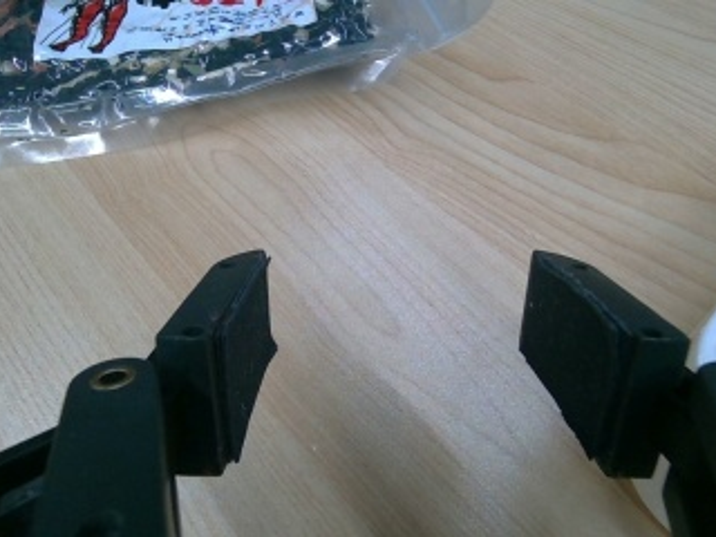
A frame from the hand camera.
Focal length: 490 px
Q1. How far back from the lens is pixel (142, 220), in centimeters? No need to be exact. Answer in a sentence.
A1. Pixel (142, 220) is at a depth of 17 centimeters.

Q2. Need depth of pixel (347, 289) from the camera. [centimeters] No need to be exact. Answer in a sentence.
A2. Along the camera's viewing axis, pixel (347, 289) is 16 centimeters out.

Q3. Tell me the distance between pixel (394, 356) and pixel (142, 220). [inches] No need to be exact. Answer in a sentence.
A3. The estimated distance from pixel (142, 220) to pixel (394, 356) is 4 inches.

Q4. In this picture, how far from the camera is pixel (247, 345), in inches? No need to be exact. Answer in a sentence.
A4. The depth of pixel (247, 345) is 3 inches.

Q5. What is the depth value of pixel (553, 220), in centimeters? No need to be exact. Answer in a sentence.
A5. From where the picture was taken, pixel (553, 220) is about 17 centimeters away.

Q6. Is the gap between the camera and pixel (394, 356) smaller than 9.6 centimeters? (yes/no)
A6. No

